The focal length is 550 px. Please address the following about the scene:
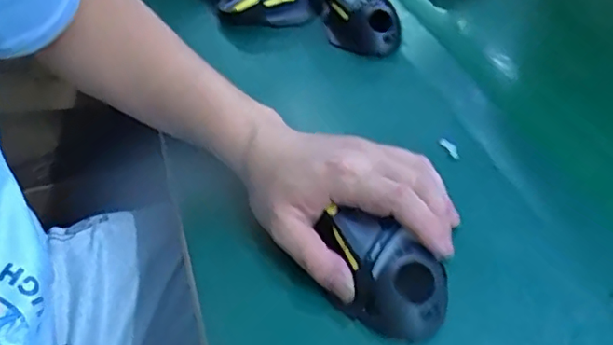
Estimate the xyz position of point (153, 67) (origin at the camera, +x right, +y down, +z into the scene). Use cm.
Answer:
(-12.2, -8.3, 43.1)

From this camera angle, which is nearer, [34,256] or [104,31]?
[34,256]

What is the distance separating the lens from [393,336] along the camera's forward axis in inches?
12.98

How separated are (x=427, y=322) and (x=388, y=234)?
0.186 feet

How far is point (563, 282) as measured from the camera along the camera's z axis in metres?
0.367

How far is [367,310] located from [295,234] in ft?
0.217

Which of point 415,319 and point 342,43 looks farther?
point 342,43

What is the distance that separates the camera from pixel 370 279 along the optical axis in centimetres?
33.2

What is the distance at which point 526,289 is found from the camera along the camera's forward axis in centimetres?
36.0

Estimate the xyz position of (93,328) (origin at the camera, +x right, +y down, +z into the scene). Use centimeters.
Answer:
(-17.4, 12.8, 44.2)

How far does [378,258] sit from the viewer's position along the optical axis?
332 millimetres

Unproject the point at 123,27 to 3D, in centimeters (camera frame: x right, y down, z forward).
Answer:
(-14.7, -11.6, 43.5)

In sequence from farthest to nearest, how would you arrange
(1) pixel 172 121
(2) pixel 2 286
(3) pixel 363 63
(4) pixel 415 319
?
(3) pixel 363 63
(1) pixel 172 121
(2) pixel 2 286
(4) pixel 415 319

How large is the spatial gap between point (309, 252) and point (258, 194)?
59mm

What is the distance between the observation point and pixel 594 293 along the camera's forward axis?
1.180 feet

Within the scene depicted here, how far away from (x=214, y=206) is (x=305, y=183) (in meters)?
0.081

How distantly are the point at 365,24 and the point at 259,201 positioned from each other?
27.0 cm

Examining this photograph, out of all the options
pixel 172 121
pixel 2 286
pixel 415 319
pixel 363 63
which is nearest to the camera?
pixel 415 319

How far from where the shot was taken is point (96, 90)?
0.446 meters

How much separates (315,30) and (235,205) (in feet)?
0.935

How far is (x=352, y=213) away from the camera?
35.6cm

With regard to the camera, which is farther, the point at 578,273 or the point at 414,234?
the point at 578,273

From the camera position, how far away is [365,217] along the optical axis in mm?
352
